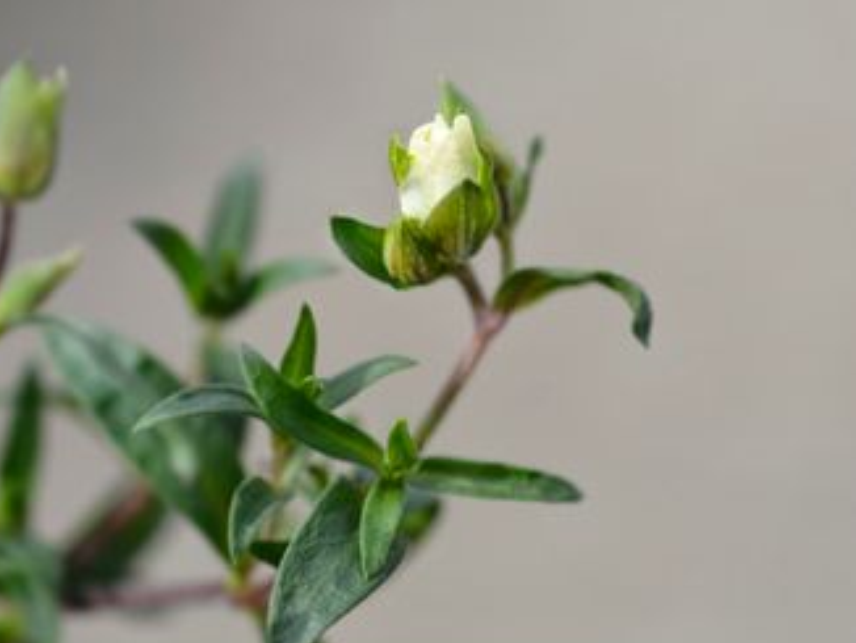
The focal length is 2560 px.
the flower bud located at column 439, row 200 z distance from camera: 15.4 cm
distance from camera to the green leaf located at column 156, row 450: 17.8 cm
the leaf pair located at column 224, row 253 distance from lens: 19.6 cm
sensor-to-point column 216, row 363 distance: 20.1 cm
